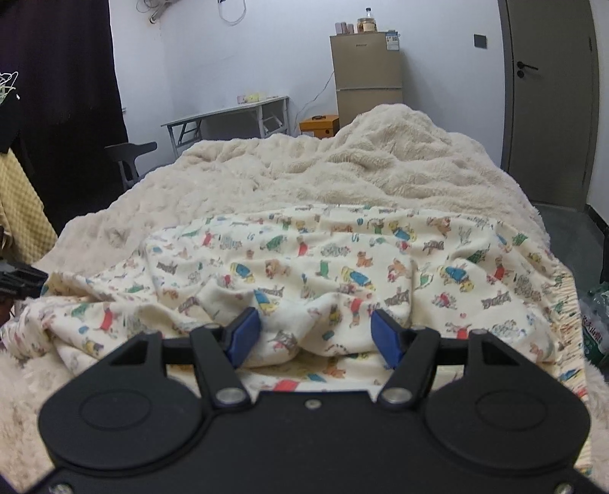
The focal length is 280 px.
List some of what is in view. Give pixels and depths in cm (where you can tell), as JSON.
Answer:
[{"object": "fridge", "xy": [365, 72], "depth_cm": 134.2}, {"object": "orange box", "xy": [320, 125], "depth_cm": 166.1}, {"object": "blanket", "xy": [343, 171], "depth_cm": 51.1}, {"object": "garment", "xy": [343, 258]}, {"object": "folding table", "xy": [221, 110], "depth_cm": 173.3}]

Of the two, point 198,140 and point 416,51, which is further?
point 198,140

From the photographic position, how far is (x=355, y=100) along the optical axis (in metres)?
1.455

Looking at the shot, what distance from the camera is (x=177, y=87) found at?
86.72 inches

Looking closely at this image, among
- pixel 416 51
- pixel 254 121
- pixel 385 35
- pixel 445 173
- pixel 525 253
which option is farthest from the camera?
pixel 254 121

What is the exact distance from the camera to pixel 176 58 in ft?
6.636

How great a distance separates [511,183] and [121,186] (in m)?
2.318

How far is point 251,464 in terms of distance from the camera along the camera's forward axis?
0.139ft

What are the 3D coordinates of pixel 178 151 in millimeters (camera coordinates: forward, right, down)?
(2167, -1209, -850)

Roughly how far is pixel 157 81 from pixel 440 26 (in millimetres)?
2511

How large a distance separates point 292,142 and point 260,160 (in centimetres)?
22.8

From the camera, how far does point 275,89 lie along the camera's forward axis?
77.17 inches

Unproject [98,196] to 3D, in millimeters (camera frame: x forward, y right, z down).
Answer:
(1652, -1662, -394)

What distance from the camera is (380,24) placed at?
1.424 meters

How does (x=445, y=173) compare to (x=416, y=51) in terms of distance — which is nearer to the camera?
(x=445, y=173)

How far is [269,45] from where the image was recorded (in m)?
1.760

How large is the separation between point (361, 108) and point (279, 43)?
0.973m

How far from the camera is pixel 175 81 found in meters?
2.171
